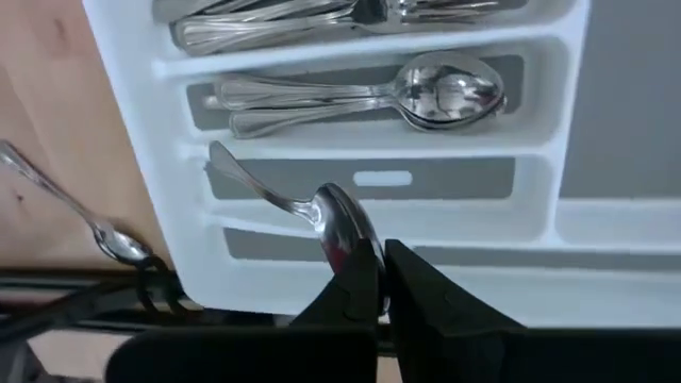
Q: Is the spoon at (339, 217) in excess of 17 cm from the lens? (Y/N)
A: N
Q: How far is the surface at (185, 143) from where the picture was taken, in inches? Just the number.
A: 10.2
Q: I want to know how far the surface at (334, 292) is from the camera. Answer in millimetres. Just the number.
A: 70
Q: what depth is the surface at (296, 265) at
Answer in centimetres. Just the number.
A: 30.0
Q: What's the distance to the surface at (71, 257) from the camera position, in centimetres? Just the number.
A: 36.6
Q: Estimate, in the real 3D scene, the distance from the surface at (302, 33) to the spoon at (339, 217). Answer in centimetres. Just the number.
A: 13.6
